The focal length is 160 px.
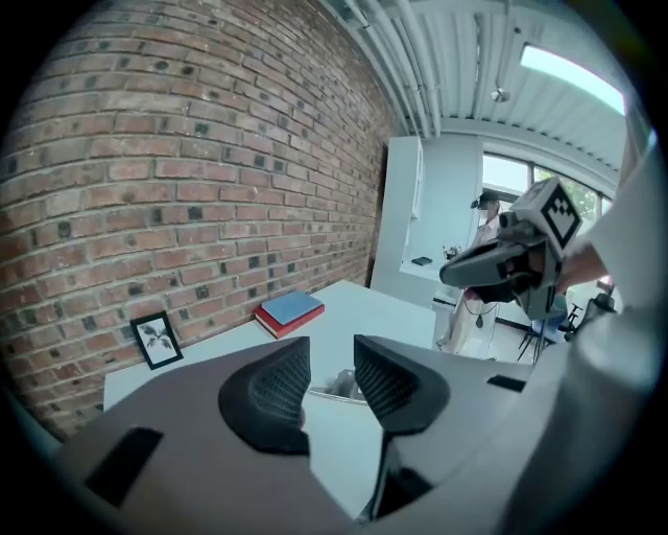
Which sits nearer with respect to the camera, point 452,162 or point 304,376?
point 304,376

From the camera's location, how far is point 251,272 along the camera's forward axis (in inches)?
20.99

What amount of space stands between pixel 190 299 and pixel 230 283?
13.7 centimetres

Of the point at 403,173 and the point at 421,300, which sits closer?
the point at 403,173

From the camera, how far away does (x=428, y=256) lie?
7.495 feet

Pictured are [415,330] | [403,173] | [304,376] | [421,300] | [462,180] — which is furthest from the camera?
[462,180]

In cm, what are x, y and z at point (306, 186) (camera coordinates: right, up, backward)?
(-12.0, 34.3, -64.5)

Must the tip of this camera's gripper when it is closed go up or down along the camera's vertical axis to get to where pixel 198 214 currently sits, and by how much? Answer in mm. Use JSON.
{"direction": "up", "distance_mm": 191}

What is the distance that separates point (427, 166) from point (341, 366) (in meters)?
2.793

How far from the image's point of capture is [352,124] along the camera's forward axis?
76.8 centimetres

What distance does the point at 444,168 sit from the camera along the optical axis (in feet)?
6.202

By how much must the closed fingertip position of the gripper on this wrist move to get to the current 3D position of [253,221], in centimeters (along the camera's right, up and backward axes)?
(-28.3, 20.2, -38.4)

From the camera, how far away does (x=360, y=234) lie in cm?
119.8

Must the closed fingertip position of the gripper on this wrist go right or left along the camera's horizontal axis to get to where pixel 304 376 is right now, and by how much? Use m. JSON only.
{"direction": "left", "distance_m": 0.029}

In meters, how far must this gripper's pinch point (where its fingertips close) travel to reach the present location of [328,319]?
0.559

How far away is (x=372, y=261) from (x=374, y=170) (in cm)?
84.7

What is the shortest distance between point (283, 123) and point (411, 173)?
1.074 metres

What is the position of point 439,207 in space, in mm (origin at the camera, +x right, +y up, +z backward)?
(1618, 871, -2059)

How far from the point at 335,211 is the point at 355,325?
60.8cm

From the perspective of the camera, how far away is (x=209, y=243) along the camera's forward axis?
392 millimetres

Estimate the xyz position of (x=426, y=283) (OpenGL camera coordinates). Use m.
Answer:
(0.795, -0.165, -1.233)

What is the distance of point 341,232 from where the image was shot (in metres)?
0.975

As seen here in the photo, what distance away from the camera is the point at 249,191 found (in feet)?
1.488

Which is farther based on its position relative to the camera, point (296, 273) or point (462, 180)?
point (462, 180)

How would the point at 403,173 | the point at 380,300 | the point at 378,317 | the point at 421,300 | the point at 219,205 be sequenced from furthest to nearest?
the point at 421,300
the point at 403,173
the point at 380,300
the point at 378,317
the point at 219,205

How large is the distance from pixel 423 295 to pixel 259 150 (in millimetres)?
1476

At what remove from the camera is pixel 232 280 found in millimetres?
479
